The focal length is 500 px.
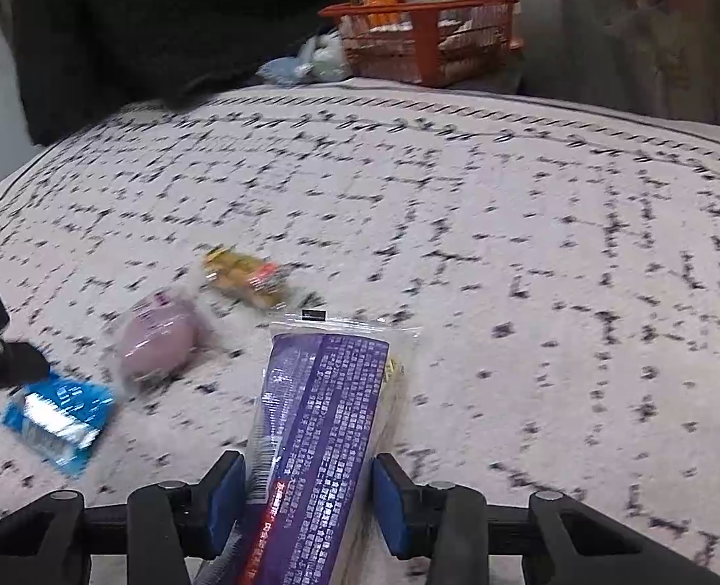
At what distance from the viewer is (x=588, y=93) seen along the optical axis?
2.329 ft

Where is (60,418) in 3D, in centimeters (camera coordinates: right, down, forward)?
(-13.7, 5.6, 19.3)

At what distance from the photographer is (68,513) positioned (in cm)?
7.1

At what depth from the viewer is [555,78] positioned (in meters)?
0.485

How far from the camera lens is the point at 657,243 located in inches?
8.87

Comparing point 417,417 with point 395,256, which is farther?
point 395,256

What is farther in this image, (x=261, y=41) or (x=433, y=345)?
(x=261, y=41)

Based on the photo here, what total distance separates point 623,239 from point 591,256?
0.085 ft

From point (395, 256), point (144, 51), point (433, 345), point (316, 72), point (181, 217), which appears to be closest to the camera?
point (433, 345)

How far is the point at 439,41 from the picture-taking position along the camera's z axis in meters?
0.399

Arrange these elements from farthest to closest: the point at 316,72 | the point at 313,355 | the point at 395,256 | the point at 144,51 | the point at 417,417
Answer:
the point at 316,72 → the point at 144,51 → the point at 395,256 → the point at 417,417 → the point at 313,355

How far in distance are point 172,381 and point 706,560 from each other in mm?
233

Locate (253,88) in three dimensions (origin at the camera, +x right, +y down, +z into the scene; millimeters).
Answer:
(-101, -206, 461)

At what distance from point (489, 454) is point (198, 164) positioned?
0.292 meters

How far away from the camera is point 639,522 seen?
0.135m

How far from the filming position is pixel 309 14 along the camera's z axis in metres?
0.511

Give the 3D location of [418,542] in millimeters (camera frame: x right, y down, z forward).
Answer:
(13, 50, 90)

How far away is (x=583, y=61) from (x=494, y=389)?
705 millimetres

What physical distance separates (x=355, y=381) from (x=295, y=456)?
0.091 feet

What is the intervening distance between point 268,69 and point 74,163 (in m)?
0.217

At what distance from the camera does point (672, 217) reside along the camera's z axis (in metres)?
0.237

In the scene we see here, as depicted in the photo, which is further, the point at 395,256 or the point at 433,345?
the point at 395,256

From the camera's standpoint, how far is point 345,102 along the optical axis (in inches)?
15.14
